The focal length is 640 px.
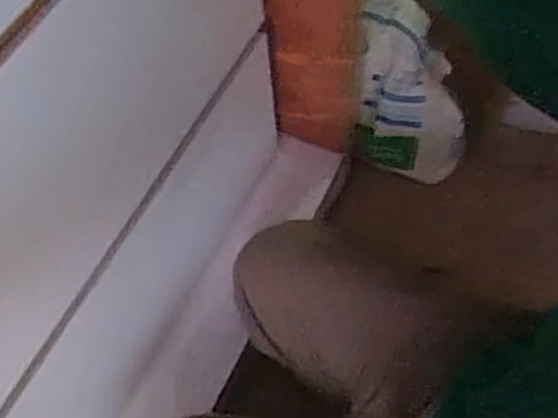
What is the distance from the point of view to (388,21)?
40.55 inches

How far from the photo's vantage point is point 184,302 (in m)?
1.018

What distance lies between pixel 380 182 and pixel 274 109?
0.253 m

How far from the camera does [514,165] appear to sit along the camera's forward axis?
1.140m

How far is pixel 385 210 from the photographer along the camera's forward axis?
1.190 meters

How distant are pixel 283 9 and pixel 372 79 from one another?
27.5 centimetres

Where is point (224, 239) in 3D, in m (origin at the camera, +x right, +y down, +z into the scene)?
(-0.091, 0.050, 1.051)

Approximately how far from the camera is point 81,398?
2.982 feet

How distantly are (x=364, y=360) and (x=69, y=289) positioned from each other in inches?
13.57

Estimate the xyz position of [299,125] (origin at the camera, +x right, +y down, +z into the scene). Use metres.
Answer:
(0.036, -0.144, 1.098)

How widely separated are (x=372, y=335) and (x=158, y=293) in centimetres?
40.5

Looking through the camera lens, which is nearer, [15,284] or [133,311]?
[15,284]

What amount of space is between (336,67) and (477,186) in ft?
1.281

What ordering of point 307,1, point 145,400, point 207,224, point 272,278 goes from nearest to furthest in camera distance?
point 272,278, point 307,1, point 145,400, point 207,224

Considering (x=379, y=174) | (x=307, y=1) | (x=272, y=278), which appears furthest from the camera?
(x=379, y=174)

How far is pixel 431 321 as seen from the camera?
719 mm

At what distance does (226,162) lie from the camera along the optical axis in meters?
1.034

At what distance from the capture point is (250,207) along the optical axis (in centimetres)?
106.2

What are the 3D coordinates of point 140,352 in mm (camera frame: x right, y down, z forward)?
(-211, 218, 973)

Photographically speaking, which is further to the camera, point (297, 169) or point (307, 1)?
point (297, 169)

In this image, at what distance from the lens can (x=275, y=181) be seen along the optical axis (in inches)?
41.99

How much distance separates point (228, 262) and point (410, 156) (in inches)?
14.67

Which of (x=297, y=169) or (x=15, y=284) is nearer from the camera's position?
(x=15, y=284)
